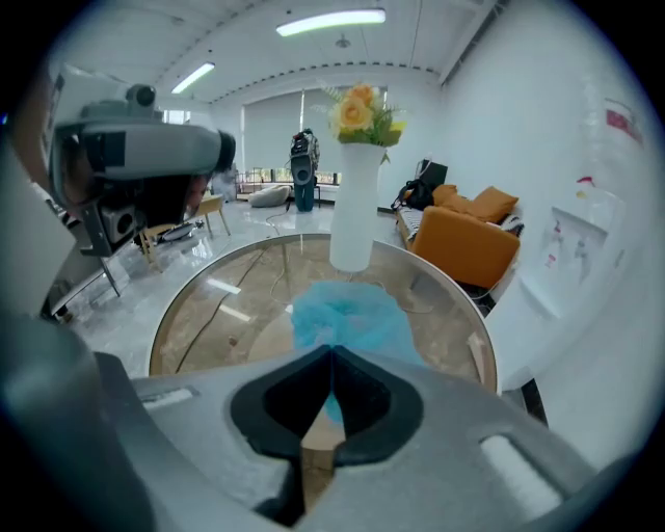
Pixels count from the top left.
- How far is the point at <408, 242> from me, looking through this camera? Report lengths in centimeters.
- approximately 100 centimeters
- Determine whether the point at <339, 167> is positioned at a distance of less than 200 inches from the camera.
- yep
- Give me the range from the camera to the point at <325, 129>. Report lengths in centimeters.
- approximately 278 centimeters
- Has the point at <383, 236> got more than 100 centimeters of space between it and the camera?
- yep
